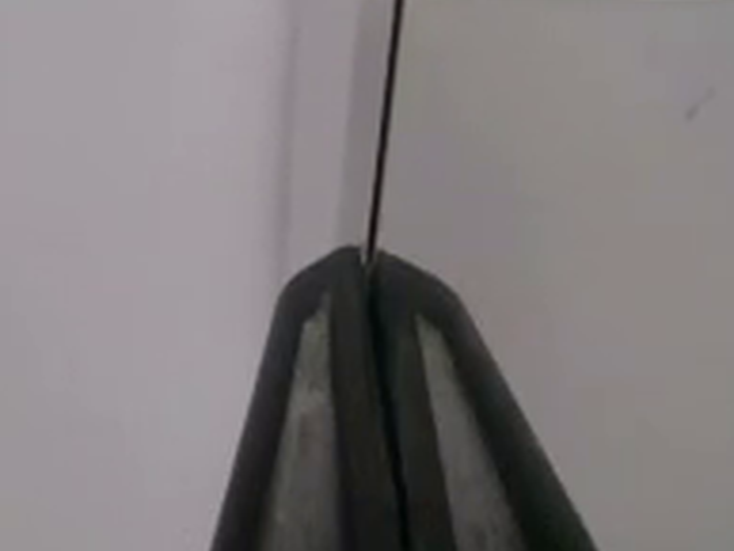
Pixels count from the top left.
Seen from the camera, the point at (85, 47) lies at a depth of 67.0 centimetres.
Seen from the camera, the point at (13, 39) lies at a depth of 66.4 centimetres.
Seen from the camera, the point at (58, 317) lies at a depth of 77.4 centimetres.
Seen from the camera, the point at (43, 393) lies at a depth of 81.3 centimetres.
Seen from the camera, the point at (659, 332) lies at a depth of 43.2 centimetres.
Seen from the camera, the point at (690, 188) lies at a depth of 39.6 centimetres.
